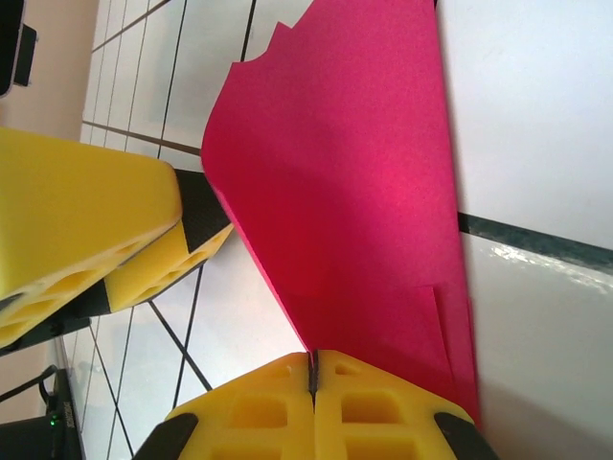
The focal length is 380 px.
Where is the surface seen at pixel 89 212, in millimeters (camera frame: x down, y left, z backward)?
(-4, 43, -75)

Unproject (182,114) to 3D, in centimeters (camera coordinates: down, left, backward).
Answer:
(-7.2, 7.4, -22.6)

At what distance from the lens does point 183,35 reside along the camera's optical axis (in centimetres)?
23.7

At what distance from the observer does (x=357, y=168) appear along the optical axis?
105 millimetres

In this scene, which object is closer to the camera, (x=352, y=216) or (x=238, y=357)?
(x=352, y=216)

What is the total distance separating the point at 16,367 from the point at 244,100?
0.753 m

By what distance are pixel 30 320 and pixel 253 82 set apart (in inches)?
4.32

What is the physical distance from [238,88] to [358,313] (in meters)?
0.106

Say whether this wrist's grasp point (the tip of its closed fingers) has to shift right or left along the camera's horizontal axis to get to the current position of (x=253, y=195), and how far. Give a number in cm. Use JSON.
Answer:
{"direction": "left", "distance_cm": 2.0}

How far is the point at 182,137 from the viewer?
0.223 meters

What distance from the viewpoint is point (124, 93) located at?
35.9 centimetres

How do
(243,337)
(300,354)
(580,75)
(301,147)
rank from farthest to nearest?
(243,337), (301,147), (300,354), (580,75)

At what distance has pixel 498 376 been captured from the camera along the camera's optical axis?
0.243 ft

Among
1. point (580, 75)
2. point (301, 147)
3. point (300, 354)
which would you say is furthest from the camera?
point (301, 147)

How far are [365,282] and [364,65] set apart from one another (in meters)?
0.061

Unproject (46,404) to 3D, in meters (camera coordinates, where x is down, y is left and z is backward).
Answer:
(0.207, 0.315, -0.455)

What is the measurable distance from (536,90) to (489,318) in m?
0.046

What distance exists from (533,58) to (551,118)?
1.3cm

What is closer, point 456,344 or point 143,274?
point 456,344

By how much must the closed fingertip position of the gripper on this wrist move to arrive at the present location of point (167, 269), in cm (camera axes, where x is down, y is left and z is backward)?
(-2.2, 5.1, -3.9)

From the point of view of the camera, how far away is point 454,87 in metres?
0.087

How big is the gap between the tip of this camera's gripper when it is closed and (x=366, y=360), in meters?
0.014

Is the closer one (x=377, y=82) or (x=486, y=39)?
(x=486, y=39)

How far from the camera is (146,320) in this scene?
24.7 cm

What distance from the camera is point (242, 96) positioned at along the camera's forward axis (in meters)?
0.152

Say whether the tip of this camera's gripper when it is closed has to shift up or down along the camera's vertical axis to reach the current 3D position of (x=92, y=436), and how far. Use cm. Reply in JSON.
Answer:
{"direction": "down", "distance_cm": 15.1}

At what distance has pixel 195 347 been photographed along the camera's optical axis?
0.605 feet
